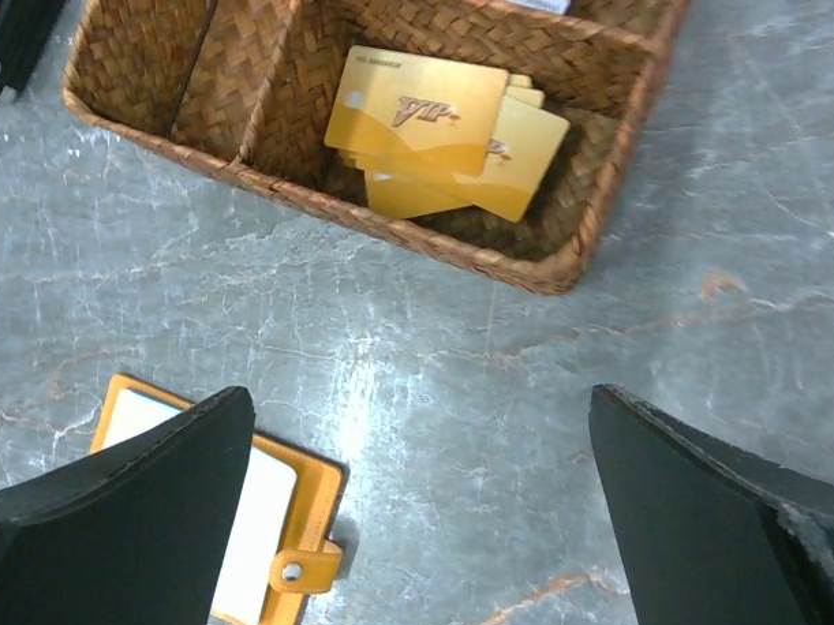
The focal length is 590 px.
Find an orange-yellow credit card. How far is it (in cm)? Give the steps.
Location: (418, 103)
Endpoints: (335, 102), (492, 128)
Apparent size = sqrt((492 - 335)**2 + (128 - 102)**2) = 159 px
Physical size ~ 8.3 cm
Depth = focal length * physical size / apparent size = 590 * 8.3 / 159 = 30.8 cm
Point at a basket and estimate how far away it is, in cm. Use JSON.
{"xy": [205, 75], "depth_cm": 34.7}
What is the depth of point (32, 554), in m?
0.066
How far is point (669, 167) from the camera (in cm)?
28.4
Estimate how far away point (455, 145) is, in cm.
28.7
